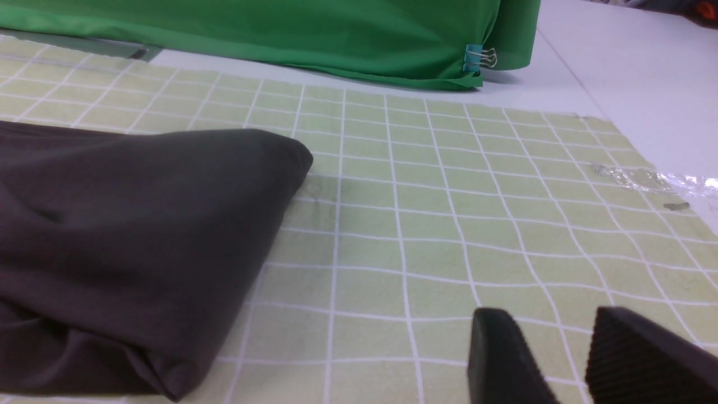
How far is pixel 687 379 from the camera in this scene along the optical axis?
8.5cm

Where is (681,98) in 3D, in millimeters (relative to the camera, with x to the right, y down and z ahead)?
(458, -166, 751)

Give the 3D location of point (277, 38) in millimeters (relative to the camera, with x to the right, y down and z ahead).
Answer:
(-115, -218, 642)

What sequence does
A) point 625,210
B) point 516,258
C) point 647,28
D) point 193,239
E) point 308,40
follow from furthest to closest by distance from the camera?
point 647,28 → point 308,40 → point 625,210 → point 516,258 → point 193,239

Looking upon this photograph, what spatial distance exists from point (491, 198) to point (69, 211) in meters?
0.33

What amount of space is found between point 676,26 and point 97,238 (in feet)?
4.25

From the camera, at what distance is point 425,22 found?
2.077 ft

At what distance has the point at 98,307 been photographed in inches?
9.87

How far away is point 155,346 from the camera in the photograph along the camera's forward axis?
245mm

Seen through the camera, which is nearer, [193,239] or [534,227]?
[193,239]

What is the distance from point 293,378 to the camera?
28.1cm

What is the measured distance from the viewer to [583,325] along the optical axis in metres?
0.34

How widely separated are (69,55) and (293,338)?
1.543ft

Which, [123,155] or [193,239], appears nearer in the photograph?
[193,239]

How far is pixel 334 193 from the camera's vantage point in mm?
432

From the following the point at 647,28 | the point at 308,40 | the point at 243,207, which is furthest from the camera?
the point at 647,28

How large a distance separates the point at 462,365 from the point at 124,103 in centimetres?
41.5

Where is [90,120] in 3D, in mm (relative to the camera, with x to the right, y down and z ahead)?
(-259, -85, 475)

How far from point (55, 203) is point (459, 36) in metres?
0.50

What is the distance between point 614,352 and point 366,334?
0.717 ft

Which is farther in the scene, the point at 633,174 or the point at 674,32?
the point at 674,32

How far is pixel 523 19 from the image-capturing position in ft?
2.15

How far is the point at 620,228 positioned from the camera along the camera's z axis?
446mm
